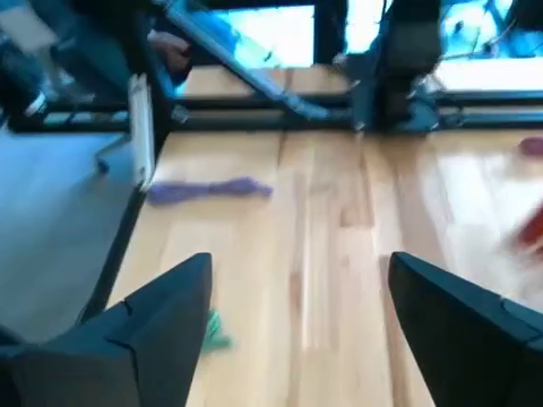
From the camera's point of view, which is nearer: point (295, 251) or point (25, 92)? point (295, 251)
Depth estimate for point (370, 169), please. Measure in meters. Roughly is fine. 0.52
Need depth of point (300, 147) from the camera. Measure in meters. Roughly is fine. 0.56
Would you say point (24, 329) is behind point (284, 185), depth-wise, from the camera's view? (yes/no) yes
So how far away from us is point (132, 249) in this picture? Measure in meters. Roughly is fine. 0.47
how far away is point (284, 185) from point (25, 92)
Measure in meters. Roughly is fine. 0.45
